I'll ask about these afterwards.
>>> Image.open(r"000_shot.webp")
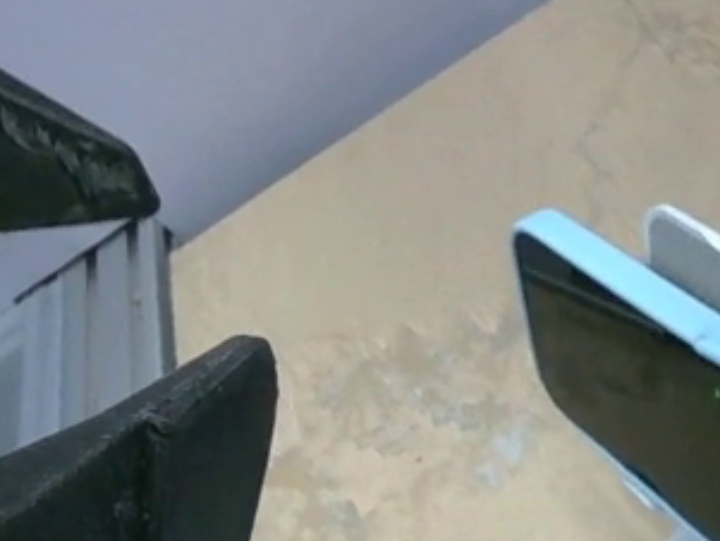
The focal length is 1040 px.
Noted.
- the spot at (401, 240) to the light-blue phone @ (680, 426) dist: 25 centimetres.
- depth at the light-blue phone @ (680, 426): 25 centimetres.
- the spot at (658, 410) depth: 26 centimetres.
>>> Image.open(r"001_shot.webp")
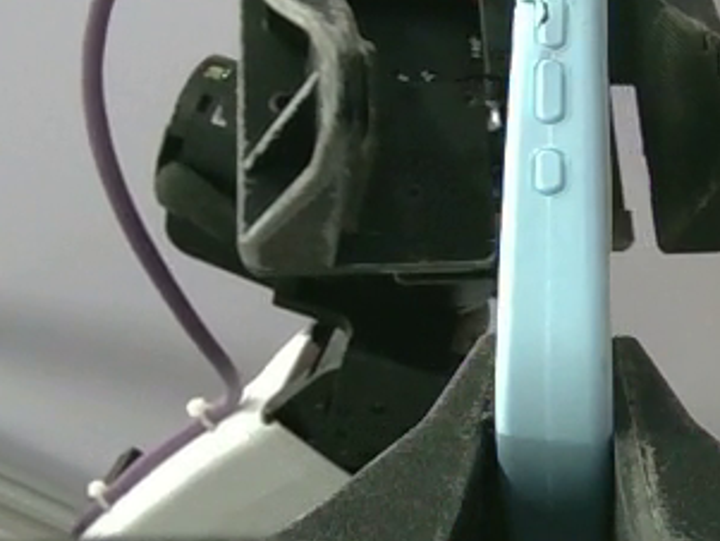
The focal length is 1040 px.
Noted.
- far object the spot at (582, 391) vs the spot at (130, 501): The spot at (130, 501).
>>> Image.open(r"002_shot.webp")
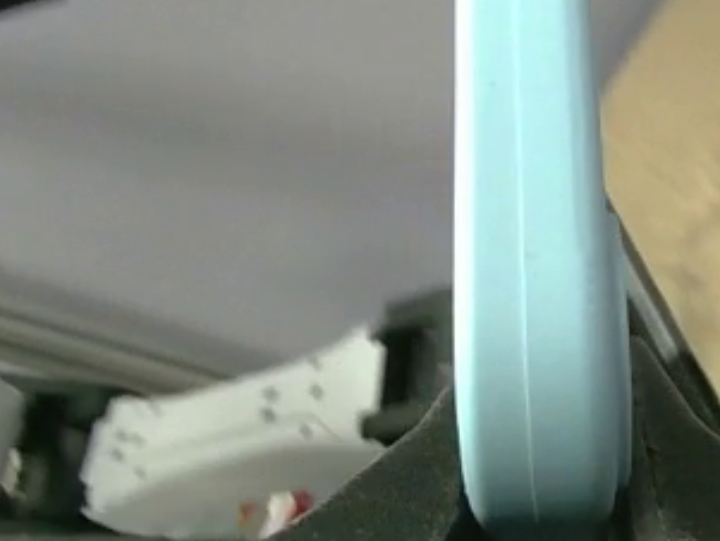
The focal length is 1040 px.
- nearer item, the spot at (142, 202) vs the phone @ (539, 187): The phone @ (539, 187).
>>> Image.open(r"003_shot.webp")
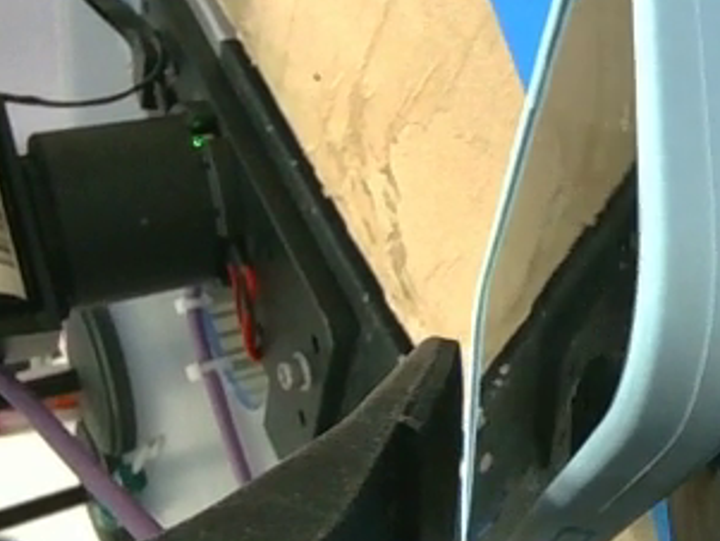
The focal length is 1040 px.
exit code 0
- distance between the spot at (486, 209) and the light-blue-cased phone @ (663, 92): 15 centimetres.
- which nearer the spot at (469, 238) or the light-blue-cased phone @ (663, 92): The light-blue-cased phone @ (663, 92).
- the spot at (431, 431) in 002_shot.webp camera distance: 11 centimetres.
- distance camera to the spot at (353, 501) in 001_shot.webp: 9 centimetres.
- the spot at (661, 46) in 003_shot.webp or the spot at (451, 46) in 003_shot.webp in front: The spot at (661, 46) in 003_shot.webp.
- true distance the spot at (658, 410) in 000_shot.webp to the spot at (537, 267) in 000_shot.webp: 5 centimetres.
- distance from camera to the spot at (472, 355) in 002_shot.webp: 8 centimetres.
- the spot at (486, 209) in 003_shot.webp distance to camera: 24 centimetres.
